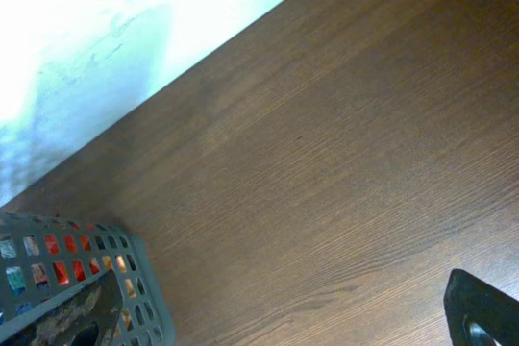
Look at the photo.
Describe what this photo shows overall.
A mostly bare brown wood-grain surface fills the view, with a pale area at the top left. At the lower left is a grey-green basket with holes in its sides and some colourful things inside. Dark gripper parts show at the bottom edges.

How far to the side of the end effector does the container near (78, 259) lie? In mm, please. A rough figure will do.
left: 245

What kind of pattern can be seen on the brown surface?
It has a wood grain pattern with darker streaks running diagonally.

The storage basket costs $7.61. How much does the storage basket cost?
$7.61

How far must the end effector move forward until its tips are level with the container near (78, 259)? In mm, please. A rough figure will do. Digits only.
212

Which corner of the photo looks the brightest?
The top left corner looks the brightest, with a pale, washed-out area.

